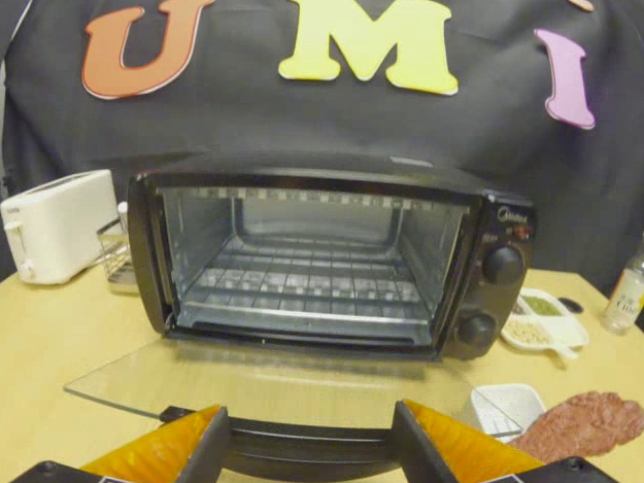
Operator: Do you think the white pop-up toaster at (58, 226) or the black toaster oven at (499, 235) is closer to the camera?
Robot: the black toaster oven
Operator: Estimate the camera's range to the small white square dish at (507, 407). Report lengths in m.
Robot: approximately 0.215m
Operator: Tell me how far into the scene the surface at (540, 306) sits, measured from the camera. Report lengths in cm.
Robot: approximately 42.1cm
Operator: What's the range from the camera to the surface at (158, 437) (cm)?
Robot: approximately 9.3cm
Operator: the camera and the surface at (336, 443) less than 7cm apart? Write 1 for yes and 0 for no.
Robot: 0
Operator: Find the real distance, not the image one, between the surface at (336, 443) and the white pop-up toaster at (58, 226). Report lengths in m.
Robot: approximately 0.500m
